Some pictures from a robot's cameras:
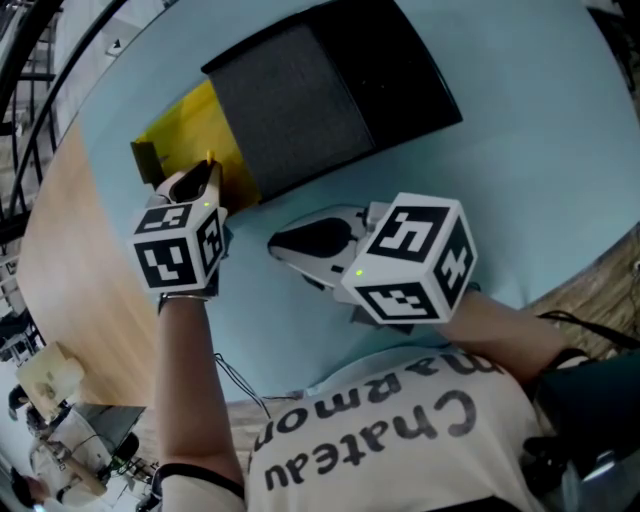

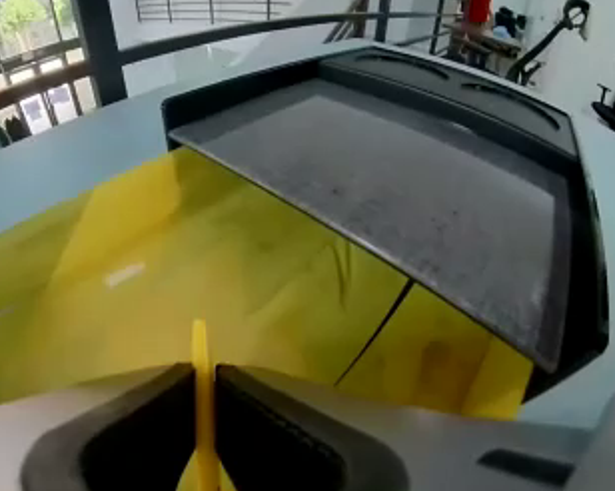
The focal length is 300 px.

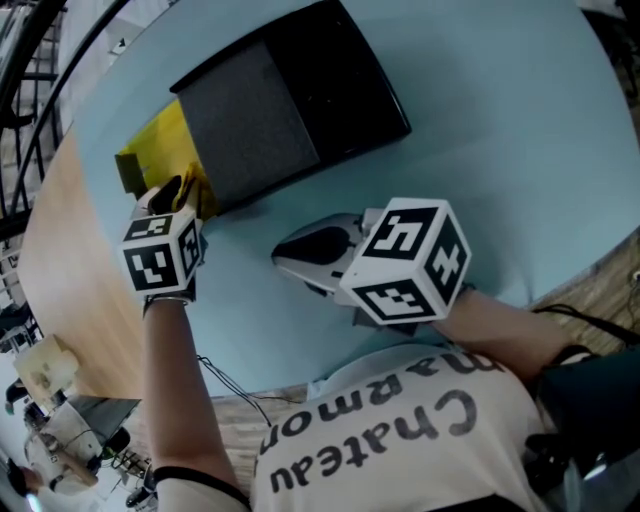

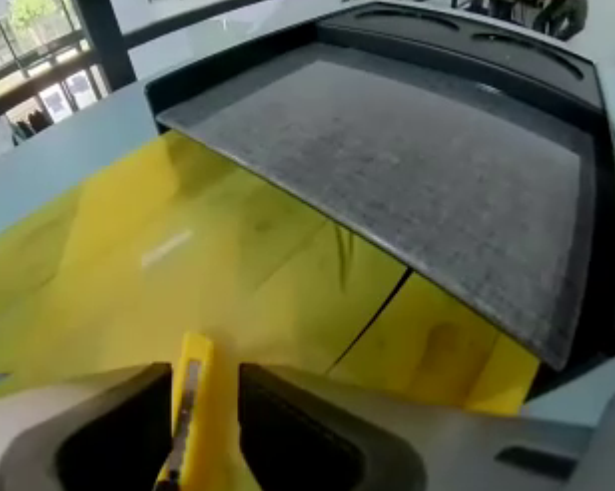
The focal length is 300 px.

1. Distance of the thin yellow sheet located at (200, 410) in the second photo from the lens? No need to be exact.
About 4 inches from the camera.
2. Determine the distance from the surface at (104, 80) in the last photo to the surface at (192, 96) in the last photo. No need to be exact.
Roughly 18 inches in a straight line.
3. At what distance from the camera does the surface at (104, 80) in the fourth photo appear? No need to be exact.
The surface at (104, 80) in the fourth photo sits about 16 inches away.
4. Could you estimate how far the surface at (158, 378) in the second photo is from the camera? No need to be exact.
That's 3 inches.
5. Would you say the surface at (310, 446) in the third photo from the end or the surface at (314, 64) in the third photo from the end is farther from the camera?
Probably the surface at (314, 64) in the third photo from the end.
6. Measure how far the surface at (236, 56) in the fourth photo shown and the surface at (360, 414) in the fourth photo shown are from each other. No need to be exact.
Around 7 inches.
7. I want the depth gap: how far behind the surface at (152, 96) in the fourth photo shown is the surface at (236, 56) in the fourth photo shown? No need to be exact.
The gap is 1 inch.
